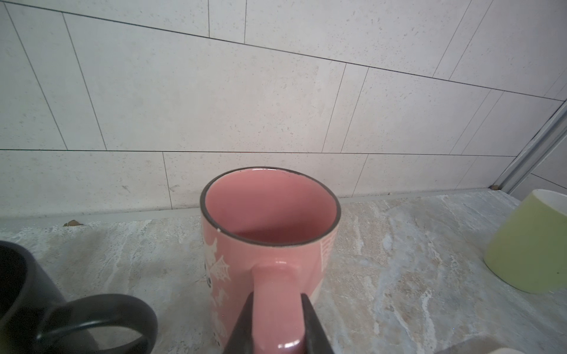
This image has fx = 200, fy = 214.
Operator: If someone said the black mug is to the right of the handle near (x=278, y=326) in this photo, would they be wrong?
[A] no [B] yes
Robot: [B]
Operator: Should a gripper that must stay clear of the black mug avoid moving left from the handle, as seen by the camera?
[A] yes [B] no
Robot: [A]
